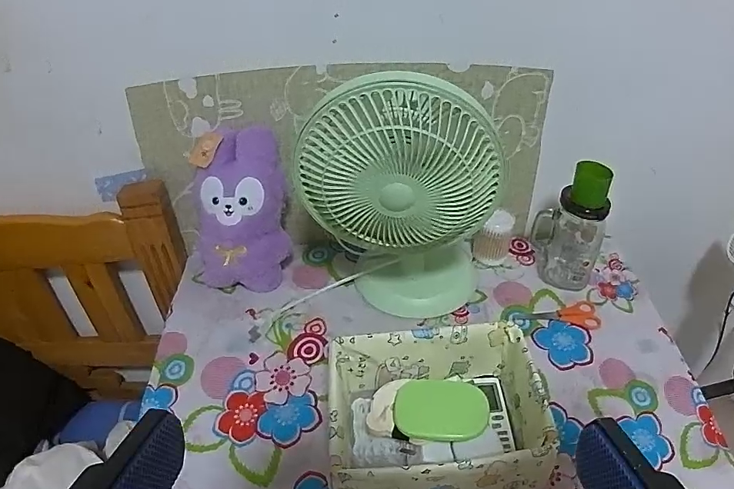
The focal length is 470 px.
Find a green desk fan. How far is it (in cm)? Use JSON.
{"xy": [400, 159], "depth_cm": 42.5}
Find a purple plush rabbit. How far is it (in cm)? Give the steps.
Position in the image: (246, 246)
Endpoints: (235, 132), (248, 288)
Size in the image = sqrt((248 - 235)^2 + (288 - 132)^2) = 157 px
Physical size ≈ 21.9 cm
Distance from the camera = focal length * physical size / size in the image = 470 * 21.9 / 157 = 65.6 cm
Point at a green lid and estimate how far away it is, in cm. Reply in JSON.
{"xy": [592, 177], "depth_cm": 55.1}
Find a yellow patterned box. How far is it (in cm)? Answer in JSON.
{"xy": [361, 364], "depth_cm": 49.0}
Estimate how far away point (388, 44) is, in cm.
55.6
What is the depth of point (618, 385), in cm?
52.8
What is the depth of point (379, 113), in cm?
41.0
